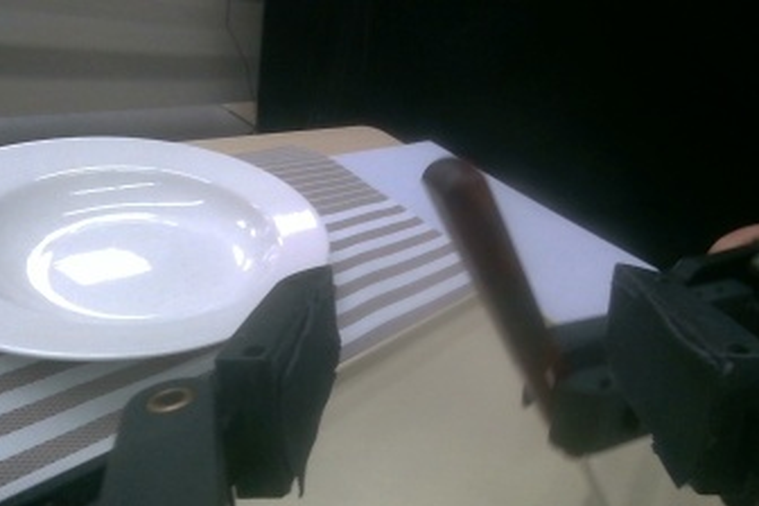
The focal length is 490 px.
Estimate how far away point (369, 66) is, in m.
1.28
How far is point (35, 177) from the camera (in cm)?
29.5
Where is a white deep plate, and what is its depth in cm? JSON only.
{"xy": [127, 240], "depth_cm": 30.4}
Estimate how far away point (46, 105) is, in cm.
124.8
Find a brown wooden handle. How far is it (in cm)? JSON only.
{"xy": [536, 353], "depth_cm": 12.5}
